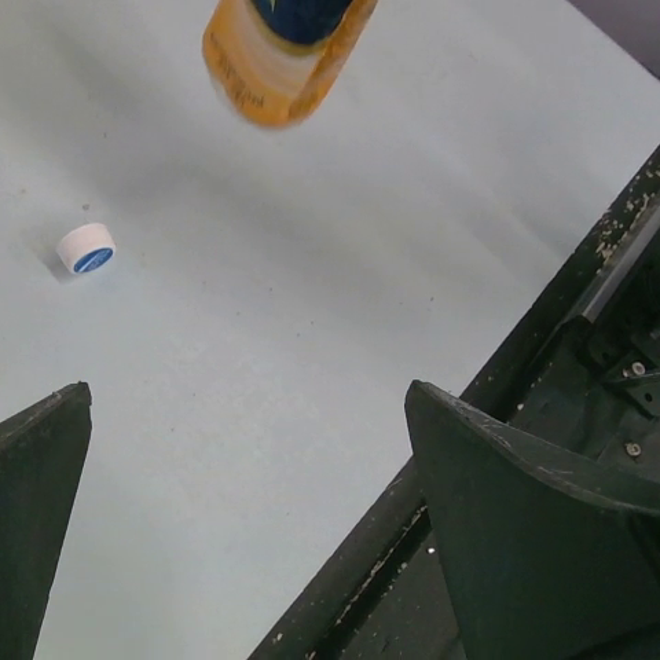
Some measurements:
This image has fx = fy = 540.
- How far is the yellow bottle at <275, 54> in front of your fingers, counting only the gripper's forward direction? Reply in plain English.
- Ignoring sideways offset, the yellow bottle at <275, 54> is ahead of the fingertips along the gripper's pointing direction by 154 millimetres.
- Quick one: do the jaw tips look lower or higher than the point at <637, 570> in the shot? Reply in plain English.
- In the shot, the jaw tips appear higher than the point at <637, 570>.
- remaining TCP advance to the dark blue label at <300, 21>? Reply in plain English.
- For the fingertips to be even with the dark blue label at <300, 21>, the arm must advance 149 millimetres.
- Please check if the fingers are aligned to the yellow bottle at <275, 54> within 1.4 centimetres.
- No
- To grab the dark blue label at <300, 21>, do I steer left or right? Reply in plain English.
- To line up with the dark blue label at <300, 21>, the gripper must shift right.
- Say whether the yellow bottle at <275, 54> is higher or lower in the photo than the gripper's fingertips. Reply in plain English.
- In the photo, the yellow bottle at <275, 54> appears higher than the gripper's fingertips.
